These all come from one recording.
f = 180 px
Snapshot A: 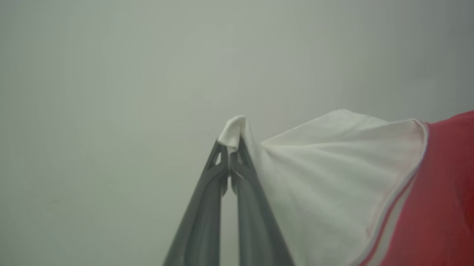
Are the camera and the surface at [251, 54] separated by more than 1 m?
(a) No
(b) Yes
a

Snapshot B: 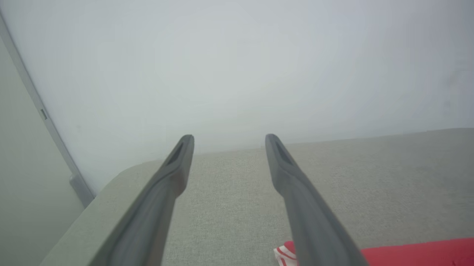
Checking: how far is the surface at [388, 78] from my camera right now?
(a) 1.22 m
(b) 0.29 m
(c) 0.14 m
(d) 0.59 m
d

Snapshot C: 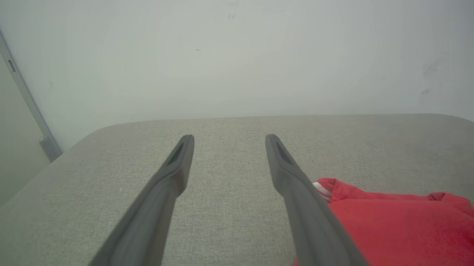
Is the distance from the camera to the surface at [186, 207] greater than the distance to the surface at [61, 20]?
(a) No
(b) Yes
a

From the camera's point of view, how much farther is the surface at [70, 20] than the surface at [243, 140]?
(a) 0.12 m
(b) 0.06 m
a

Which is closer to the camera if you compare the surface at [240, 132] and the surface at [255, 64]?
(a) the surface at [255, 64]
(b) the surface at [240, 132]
b

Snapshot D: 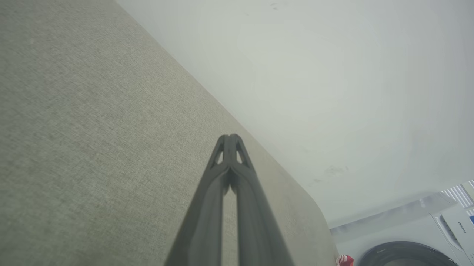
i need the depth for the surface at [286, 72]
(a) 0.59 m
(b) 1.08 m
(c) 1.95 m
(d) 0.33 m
a

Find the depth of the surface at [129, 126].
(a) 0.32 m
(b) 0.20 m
b

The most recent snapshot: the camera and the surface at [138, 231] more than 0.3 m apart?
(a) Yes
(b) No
b

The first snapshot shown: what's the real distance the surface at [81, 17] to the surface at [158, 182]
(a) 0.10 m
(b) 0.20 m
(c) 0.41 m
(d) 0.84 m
c

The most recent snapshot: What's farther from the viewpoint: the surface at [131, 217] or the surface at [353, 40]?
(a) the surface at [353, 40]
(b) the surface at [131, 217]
a

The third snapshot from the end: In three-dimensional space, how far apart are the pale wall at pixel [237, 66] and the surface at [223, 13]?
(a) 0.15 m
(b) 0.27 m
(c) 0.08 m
a

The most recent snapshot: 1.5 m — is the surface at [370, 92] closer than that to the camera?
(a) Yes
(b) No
a

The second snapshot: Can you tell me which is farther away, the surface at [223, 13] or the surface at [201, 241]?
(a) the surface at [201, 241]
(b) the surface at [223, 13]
b

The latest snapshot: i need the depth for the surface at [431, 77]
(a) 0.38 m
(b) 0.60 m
b

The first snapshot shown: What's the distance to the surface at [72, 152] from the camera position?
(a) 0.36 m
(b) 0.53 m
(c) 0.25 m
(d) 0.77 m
a

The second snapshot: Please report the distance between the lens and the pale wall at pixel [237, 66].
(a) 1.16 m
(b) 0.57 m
b

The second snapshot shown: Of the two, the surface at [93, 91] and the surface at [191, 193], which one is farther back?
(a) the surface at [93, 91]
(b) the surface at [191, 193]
a

